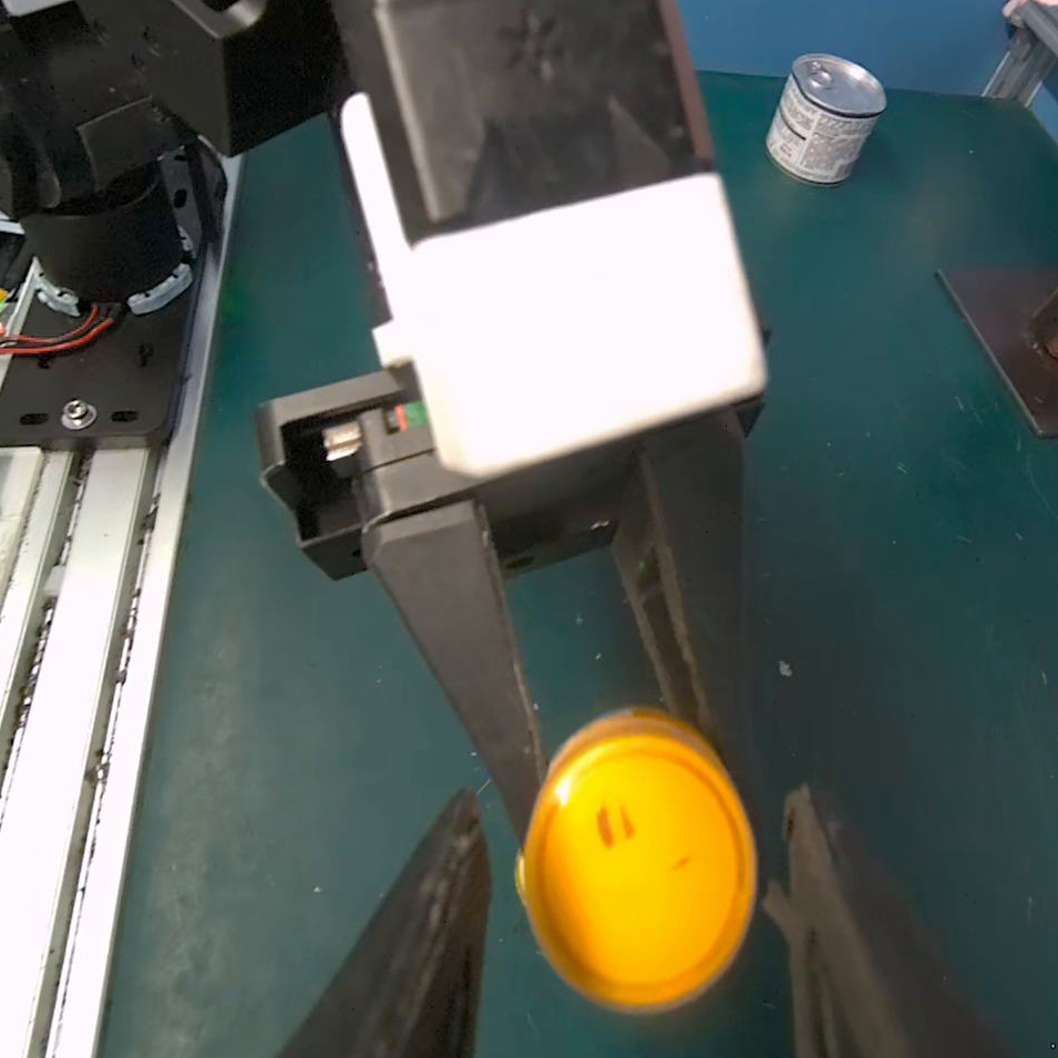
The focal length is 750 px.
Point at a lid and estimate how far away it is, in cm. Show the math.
Position in the image: (635, 859)
Edges: (523, 902), (749, 823)
Size in the image = sqrt((749 - 523)^2 + (902 - 823)^2) = 239 px
Real size: about 3.3 cm
Distance = focal length * real size / size in the image = 750 * 3.3 / 239 = 10.4 cm
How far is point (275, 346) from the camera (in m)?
0.402
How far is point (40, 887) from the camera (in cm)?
25.1
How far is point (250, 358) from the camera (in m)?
0.393
